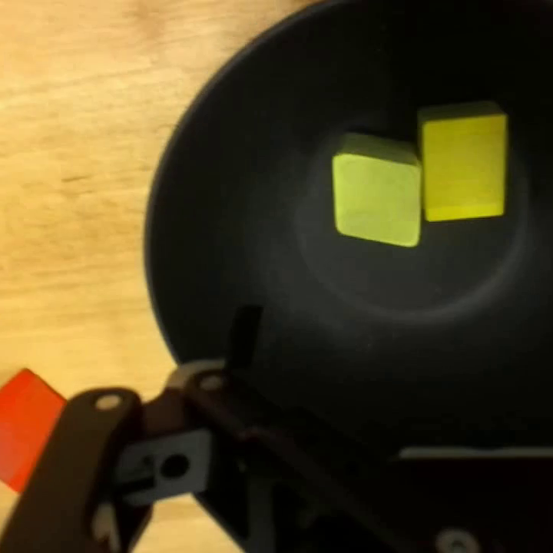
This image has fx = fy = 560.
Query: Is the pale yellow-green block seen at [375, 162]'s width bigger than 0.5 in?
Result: yep
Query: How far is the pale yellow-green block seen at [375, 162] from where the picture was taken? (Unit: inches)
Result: The pale yellow-green block seen at [375, 162] sits about 7.4 in away.
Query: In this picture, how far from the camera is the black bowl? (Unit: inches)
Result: About 9.2 in.
